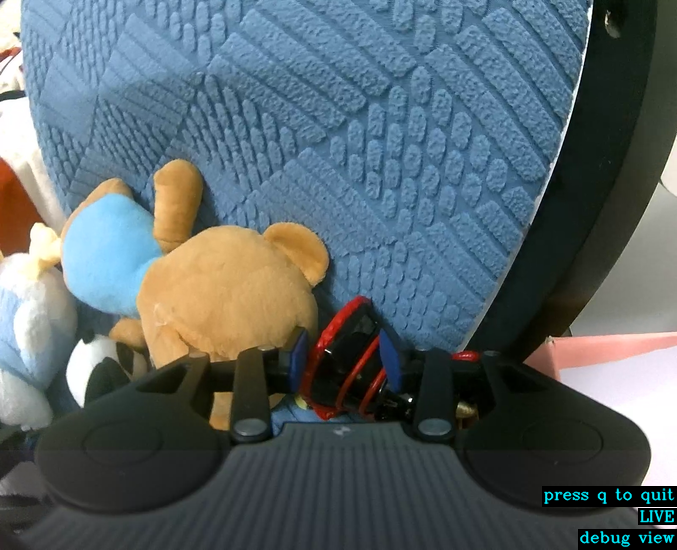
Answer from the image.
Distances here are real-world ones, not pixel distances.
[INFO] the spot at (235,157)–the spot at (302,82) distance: 0.06 metres.
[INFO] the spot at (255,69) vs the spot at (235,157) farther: The spot at (235,157).
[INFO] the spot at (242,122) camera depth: 0.13 metres.
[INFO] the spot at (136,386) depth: 0.07 metres.
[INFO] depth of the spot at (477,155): 0.11 metres.
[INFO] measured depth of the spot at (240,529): 0.03 metres.
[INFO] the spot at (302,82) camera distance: 0.11 metres.
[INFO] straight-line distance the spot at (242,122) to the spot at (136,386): 0.12 metres.
